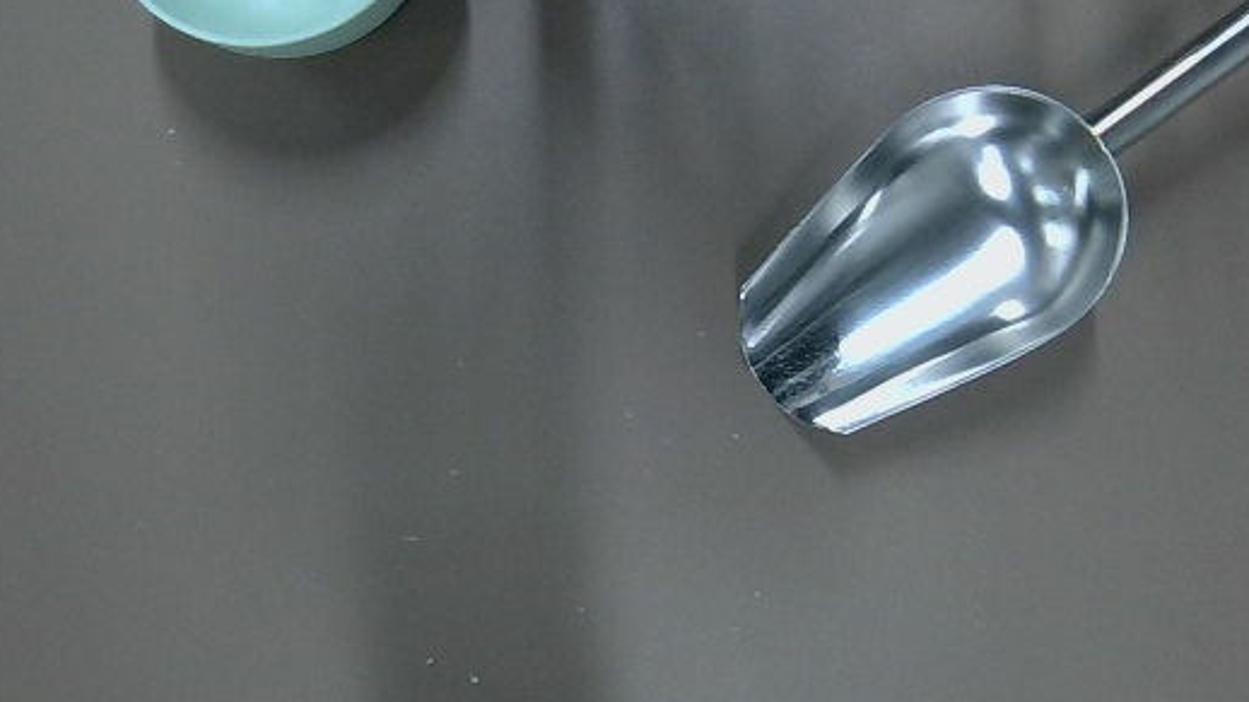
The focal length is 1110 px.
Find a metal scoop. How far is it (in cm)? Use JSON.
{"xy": [965, 244], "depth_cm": 42.0}
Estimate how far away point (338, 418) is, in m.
0.46
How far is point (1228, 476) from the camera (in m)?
0.43
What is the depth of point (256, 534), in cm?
45.8
